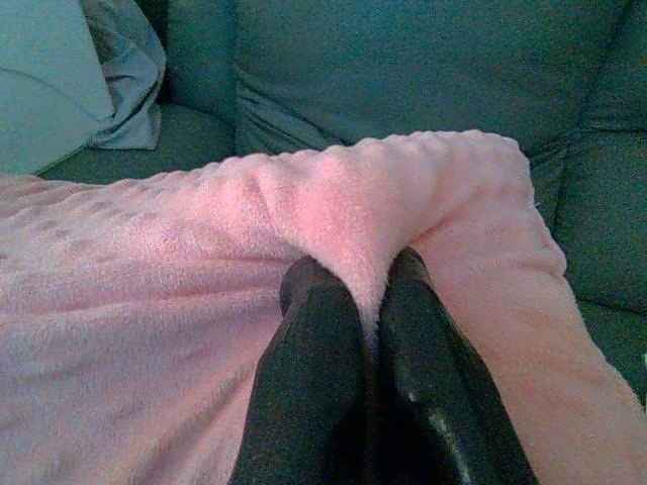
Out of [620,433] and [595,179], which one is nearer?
[620,433]

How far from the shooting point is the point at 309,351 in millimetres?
62

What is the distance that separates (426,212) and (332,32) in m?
0.472

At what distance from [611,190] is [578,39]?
19.2 cm

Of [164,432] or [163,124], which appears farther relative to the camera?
[163,124]

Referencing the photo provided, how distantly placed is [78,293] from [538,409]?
0.357 ft

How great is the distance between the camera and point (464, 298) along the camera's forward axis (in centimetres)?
10.8

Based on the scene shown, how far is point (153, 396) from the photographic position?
0.093 m

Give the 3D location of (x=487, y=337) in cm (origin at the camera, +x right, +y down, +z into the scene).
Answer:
(4.0, 2.4, 9.8)

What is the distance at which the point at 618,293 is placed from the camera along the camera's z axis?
20.94 inches

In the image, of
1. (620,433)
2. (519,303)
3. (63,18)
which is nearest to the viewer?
(620,433)

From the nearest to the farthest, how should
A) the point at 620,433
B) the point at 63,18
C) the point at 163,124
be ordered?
1. the point at 620,433
2. the point at 63,18
3. the point at 163,124

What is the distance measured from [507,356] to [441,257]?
0.106ft

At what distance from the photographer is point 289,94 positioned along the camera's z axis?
0.572m

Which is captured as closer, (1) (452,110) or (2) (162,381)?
(2) (162,381)

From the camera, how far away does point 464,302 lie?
0.107 meters

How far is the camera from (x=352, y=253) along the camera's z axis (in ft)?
0.253

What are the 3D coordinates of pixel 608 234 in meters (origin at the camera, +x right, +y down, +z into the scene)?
(0.369, -0.005, 0.525)

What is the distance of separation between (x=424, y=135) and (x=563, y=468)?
118 millimetres

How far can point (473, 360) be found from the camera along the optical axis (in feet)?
0.205

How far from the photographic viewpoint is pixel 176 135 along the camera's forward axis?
63.7 cm

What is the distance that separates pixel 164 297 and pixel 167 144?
22.58 inches

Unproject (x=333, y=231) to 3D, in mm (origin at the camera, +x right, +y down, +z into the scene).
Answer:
(2, -1, 83)
